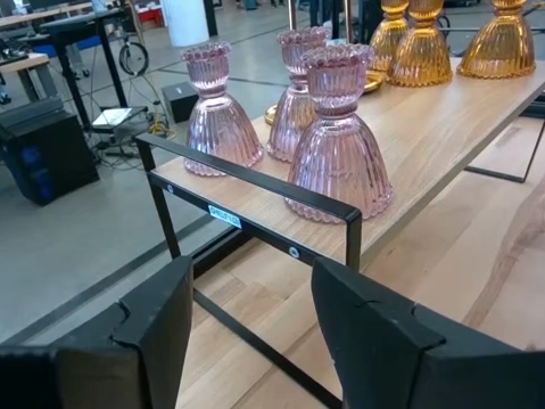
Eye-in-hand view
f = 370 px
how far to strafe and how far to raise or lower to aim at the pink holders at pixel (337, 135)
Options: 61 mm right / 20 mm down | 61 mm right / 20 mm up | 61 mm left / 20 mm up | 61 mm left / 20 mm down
61 mm right / 20 mm up
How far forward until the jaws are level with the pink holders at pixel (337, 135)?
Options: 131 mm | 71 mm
131 mm
